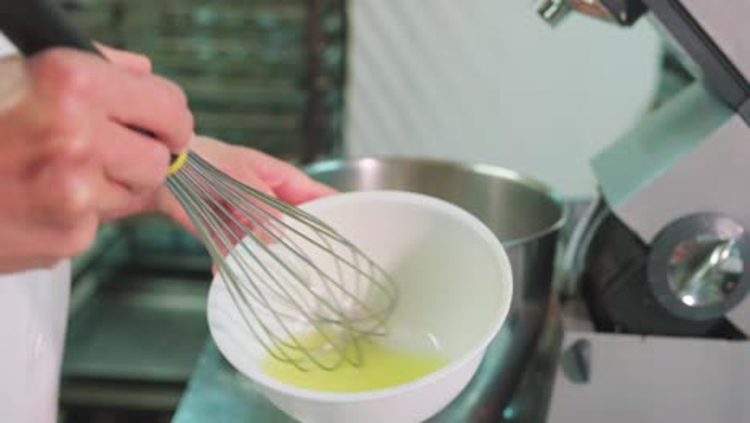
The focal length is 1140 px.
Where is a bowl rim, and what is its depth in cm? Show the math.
Position in the image: (435, 374)
Edge pixels: (271, 390), (499, 242)
Span in pixels = sqrt((499 - 271)^2 + (390 - 242)^2) = 272 px
Physical span ≈ 17.3 cm
Depth = focal length * physical span / span in pixels = 1140 * 17.3 / 272 = 72.5 cm
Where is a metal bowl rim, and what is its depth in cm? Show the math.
Position in the image: (467, 169)
Edge pixels: (306, 165), (566, 207)
Span in pixels = sqrt((566 - 306)^2 + (207 - 165)^2) = 263 px
Physical span ≈ 21.8 cm
Depth = focal length * physical span / span in pixels = 1140 * 21.8 / 263 = 94.5 cm
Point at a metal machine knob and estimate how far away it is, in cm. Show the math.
Position in the image: (705, 271)
Edge pixels: (672, 289), (741, 252)
Span in pixels = sqrt((741 - 672)^2 + (289 - 252)^2) = 78 px
Physical span ≈ 5.2 cm
Depth = focal length * physical span / span in pixels = 1140 * 5.2 / 78 = 76.0 cm
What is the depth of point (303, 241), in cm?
79.1
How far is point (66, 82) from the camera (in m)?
0.566
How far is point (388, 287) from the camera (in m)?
0.828
